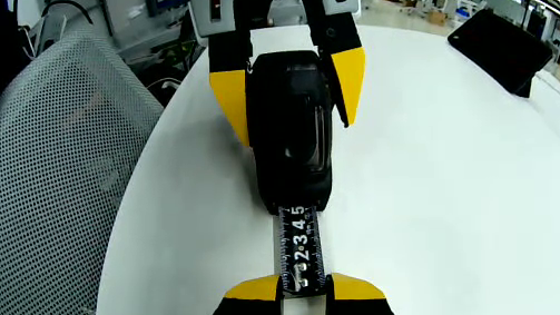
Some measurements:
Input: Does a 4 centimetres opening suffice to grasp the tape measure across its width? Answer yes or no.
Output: yes
